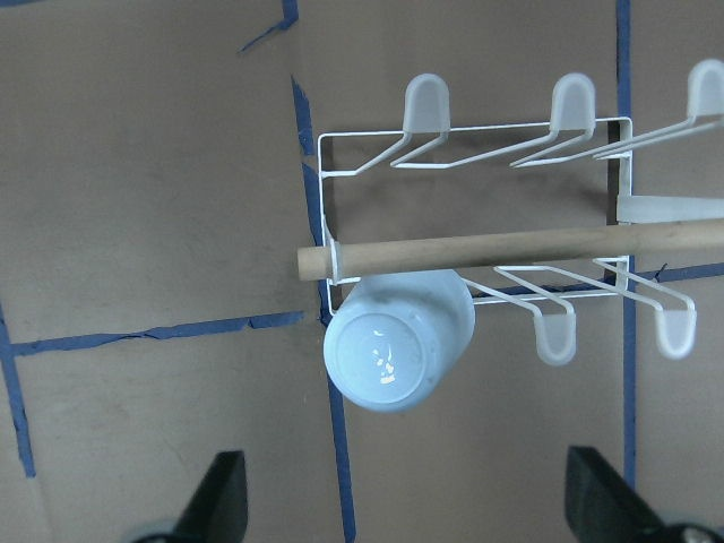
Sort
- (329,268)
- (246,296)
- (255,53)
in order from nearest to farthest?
(329,268) → (255,53) → (246,296)

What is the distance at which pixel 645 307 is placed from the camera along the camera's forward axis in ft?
1.353

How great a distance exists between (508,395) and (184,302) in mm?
260

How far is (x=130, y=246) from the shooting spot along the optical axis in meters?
0.376

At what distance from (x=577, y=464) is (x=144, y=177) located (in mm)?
335

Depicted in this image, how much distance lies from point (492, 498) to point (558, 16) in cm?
37.6

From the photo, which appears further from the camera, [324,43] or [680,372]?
[680,372]

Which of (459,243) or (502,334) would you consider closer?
(459,243)

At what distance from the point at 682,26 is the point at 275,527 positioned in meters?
0.493

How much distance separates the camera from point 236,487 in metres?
0.135

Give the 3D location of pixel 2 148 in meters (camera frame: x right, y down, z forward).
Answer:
(-0.252, -0.082, 0.358)

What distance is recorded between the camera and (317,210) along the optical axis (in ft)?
1.250

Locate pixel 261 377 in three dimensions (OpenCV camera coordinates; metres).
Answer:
(-0.082, 0.084, 0.400)

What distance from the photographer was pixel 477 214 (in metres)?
0.390

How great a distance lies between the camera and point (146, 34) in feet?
1.156

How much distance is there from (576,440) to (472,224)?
20.1cm

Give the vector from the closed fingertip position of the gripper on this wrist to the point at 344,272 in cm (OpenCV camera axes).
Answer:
(-2.1, -5.8, 5.2)

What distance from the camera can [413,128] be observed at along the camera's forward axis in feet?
0.742

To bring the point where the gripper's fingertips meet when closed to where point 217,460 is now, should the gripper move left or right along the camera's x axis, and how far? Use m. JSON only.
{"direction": "left", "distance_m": 0.051}

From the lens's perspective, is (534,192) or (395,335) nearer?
(395,335)

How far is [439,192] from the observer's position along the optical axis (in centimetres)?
38.5

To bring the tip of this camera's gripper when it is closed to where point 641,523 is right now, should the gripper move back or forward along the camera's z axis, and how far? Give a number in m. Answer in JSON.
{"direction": "back", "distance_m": 0.050}

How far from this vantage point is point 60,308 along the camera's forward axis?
1.246 ft

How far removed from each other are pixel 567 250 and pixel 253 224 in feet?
0.780

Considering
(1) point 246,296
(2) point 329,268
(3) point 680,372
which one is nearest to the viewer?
(2) point 329,268

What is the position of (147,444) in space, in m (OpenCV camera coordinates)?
(-0.171, 0.136, 0.403)

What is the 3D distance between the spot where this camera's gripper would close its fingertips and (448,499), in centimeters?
30.5
